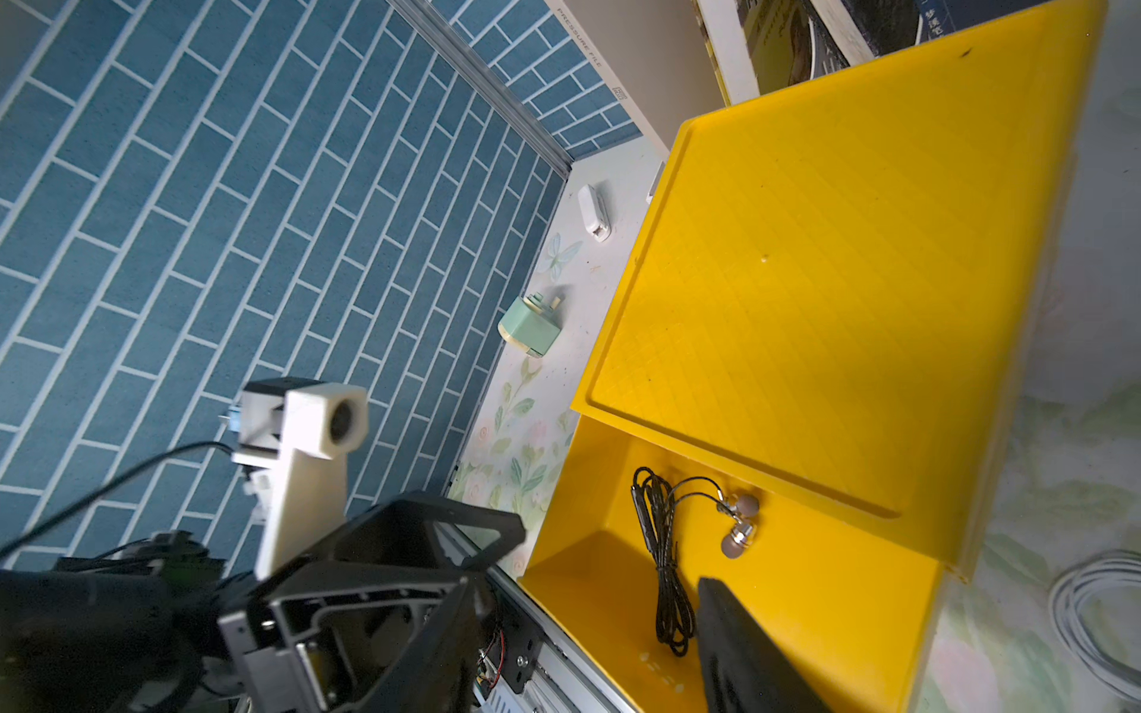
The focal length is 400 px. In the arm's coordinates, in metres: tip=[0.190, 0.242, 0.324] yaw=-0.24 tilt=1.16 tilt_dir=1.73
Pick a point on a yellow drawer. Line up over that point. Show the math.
Yellow drawer: pixel (810, 350)
Where the gripper would land: (798, 616)
Offset right in the image ≈ 0.051 m
Offset up in the image ≈ 0.091 m
Image right, in the arm's axes = (cos(yaw), sin(yaw)) = (cos(-0.24), sin(-0.24)) = (0.971, -0.238)
Image up, in the arm's axes = (-sin(yaw), cos(yaw)) = (0.238, 0.971)
Move = offset right * image right + offset up * image up = 0.051 * (0.971, -0.238) + 0.091 * (0.238, 0.971) = (0.071, 0.076) m
Goal = tip + move = (0.190, 0.242) + (0.071, 0.076) = (0.261, 0.318) m
Length of the move = sqrt(0.071^2 + 0.076^2) = 0.104 m
Lined up already (within 0.02 m)? 0.104 >= 0.02, so no
